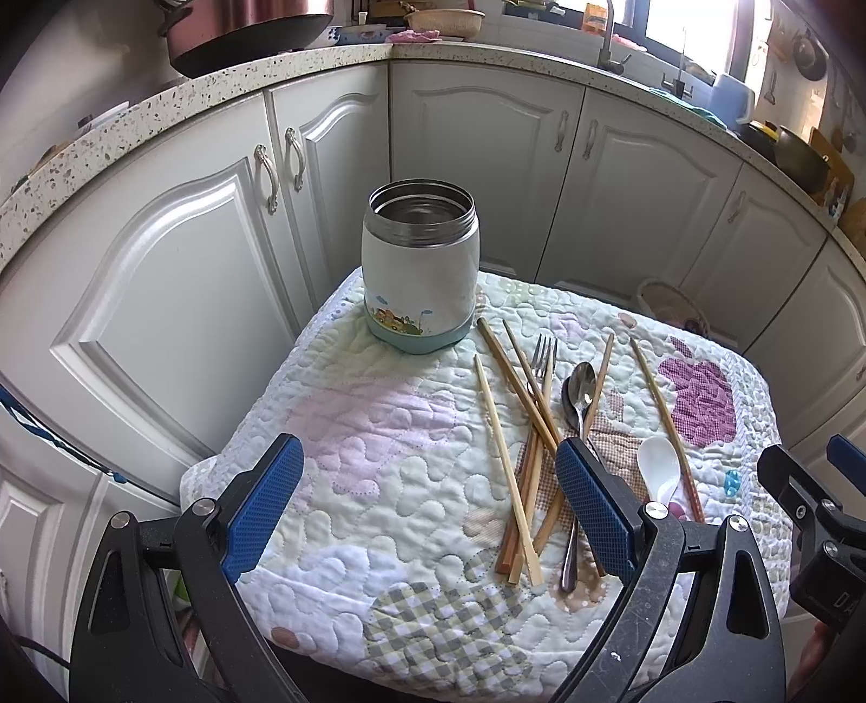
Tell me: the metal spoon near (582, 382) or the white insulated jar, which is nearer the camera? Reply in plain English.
Closer: the white insulated jar
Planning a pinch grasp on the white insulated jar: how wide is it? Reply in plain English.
Around 9 centimeters across.
